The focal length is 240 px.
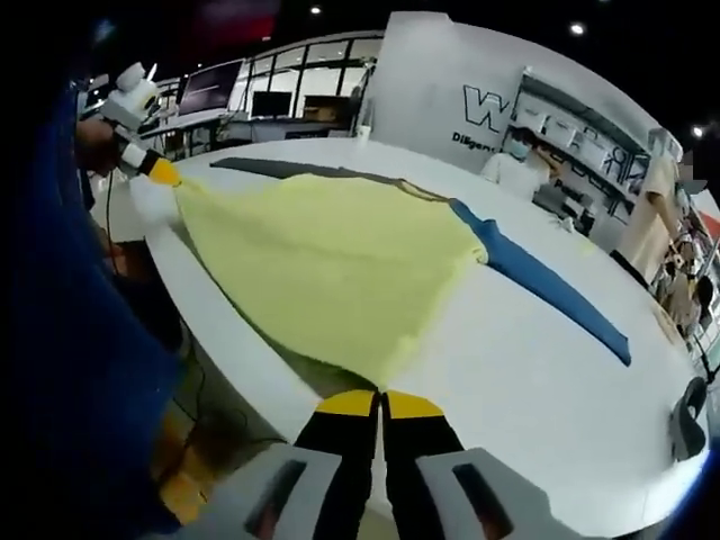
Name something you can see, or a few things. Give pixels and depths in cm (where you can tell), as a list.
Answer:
- blue sleeve [540, 288]: 27.4 cm
- dark chair [685, 405]

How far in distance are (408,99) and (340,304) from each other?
3.035m

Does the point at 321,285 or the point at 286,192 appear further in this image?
the point at 286,192

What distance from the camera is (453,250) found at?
0.282m

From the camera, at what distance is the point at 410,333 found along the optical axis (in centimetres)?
16.9

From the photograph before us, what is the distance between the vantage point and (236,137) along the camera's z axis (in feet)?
7.367

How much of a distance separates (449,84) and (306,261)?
3.012 metres

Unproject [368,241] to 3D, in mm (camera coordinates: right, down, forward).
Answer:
(-7, -45, 261)

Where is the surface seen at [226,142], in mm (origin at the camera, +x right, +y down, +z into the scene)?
(-1805, -1705, 2113)

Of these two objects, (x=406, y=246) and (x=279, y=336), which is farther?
(x=406, y=246)

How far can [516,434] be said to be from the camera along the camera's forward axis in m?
0.118

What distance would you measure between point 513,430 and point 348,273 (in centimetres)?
18.5

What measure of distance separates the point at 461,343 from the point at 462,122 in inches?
114.80

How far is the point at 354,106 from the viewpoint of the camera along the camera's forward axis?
2.265m

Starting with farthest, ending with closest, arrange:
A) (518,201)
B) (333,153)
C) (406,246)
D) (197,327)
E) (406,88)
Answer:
1. (406,88)
2. (518,201)
3. (333,153)
4. (406,246)
5. (197,327)

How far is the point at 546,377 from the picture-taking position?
0.161m

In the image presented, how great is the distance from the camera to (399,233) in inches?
11.55

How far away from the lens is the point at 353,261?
8.84 inches
